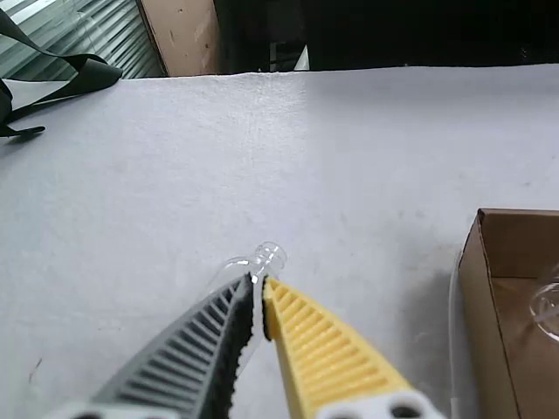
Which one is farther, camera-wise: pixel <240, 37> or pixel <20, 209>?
pixel <240, 37>
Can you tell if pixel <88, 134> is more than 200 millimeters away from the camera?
yes
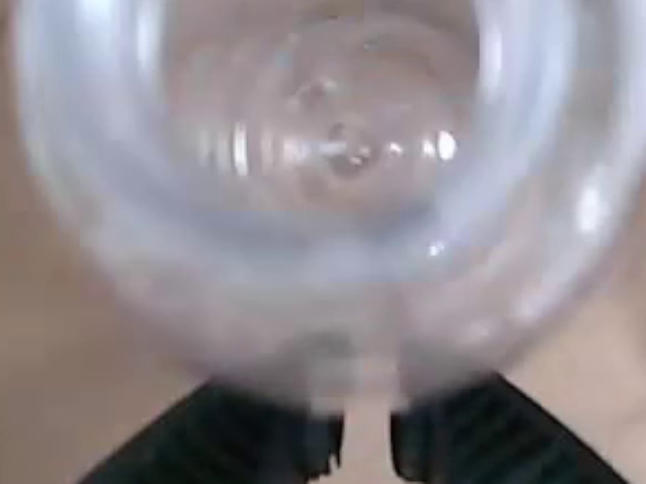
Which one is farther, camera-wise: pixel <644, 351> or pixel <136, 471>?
pixel <644, 351>
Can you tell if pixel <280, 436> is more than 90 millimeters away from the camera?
yes
